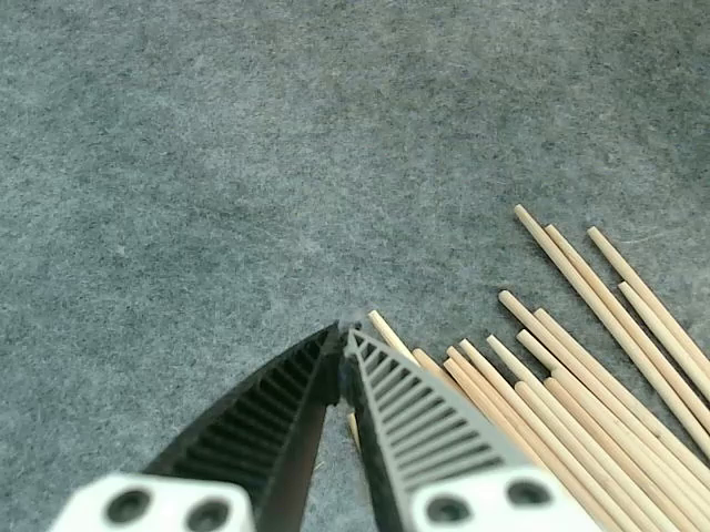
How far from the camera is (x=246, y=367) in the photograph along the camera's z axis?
0.702ft

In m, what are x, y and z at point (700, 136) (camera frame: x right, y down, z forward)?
(0.171, -0.063, 0.248)

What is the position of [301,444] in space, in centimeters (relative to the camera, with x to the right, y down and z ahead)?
(-1.0, 3.6, 10.0)

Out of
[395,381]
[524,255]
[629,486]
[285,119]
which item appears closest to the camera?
[395,381]

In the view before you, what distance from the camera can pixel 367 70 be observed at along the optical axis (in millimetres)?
262

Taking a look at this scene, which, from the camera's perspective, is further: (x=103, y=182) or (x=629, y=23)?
(x=629, y=23)

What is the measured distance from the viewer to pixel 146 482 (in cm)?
7.4

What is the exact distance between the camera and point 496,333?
0.713ft

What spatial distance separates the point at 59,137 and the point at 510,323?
0.774 feet

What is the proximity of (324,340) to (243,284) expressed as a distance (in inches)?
4.06

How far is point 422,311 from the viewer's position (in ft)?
0.723

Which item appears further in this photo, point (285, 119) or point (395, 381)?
point (285, 119)

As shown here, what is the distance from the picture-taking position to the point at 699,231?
23.2 centimetres

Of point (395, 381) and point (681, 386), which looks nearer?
point (395, 381)

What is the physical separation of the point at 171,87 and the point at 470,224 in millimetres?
168

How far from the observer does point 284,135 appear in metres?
0.250

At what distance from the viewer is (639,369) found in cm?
21.2

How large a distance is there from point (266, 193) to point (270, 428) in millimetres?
160

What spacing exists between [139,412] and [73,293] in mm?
63

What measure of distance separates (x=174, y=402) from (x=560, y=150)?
21.3 cm

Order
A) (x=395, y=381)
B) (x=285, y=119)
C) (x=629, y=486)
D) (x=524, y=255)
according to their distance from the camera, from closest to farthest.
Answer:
1. (x=395, y=381)
2. (x=629, y=486)
3. (x=524, y=255)
4. (x=285, y=119)

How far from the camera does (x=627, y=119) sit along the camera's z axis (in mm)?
251

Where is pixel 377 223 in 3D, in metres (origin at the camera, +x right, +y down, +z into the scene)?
(0.011, -0.020, 0.234)
